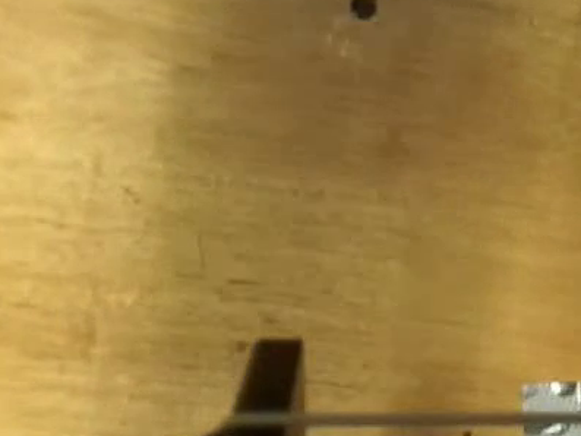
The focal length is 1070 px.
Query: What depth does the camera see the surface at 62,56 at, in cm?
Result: It's 39 cm away.
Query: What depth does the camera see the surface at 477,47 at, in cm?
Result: It's 39 cm away.
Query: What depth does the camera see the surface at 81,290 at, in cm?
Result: It's 40 cm away.
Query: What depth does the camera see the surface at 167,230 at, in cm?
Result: It's 39 cm away.
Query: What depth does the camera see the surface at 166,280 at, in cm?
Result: It's 40 cm away.
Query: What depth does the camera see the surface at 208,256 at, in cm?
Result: It's 39 cm away.
